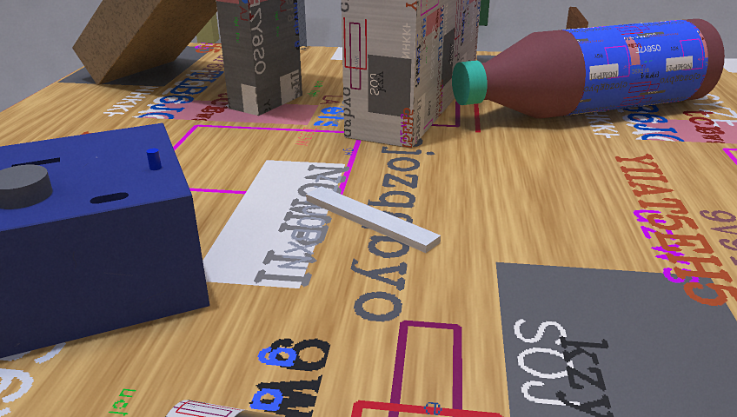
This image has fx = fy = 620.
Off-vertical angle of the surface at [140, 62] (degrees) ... 51 degrees
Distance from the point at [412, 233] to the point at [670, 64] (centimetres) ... 26.3 cm
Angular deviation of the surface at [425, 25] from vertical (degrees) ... 0 degrees
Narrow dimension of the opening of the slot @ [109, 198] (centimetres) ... 0.6 cm
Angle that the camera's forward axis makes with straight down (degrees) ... 61 degrees
